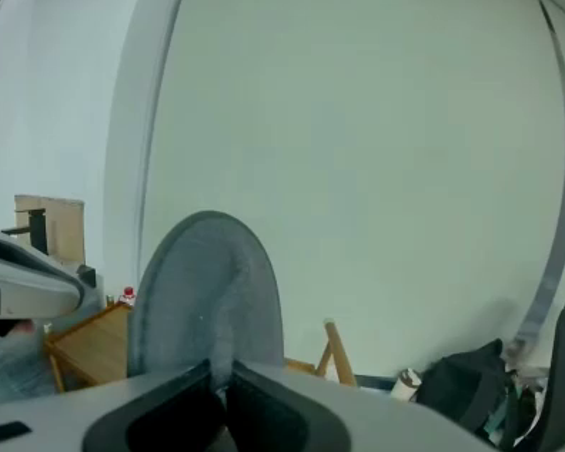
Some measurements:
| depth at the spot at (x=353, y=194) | 0.670 m. |
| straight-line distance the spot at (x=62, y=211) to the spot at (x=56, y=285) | 0.740 m. |
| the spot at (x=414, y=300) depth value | 0.700 m. |
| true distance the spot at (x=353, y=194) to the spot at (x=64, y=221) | 0.966 m. |
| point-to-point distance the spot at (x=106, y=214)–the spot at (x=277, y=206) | 0.539 m. |
